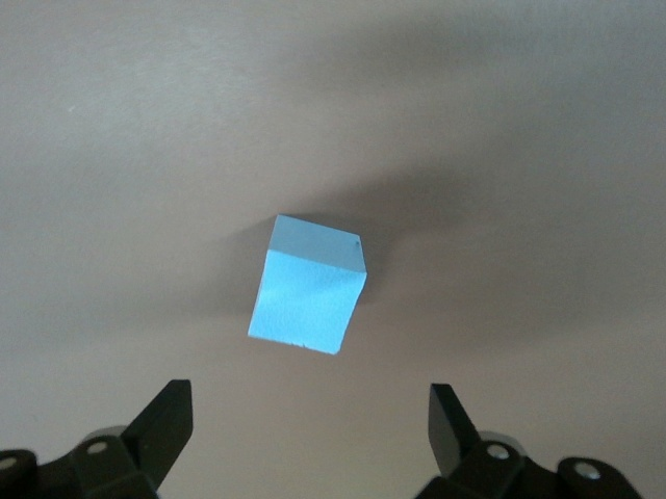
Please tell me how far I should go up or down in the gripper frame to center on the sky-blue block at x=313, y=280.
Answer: 0.041 meters up
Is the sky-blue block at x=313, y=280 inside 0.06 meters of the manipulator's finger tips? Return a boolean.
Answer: False
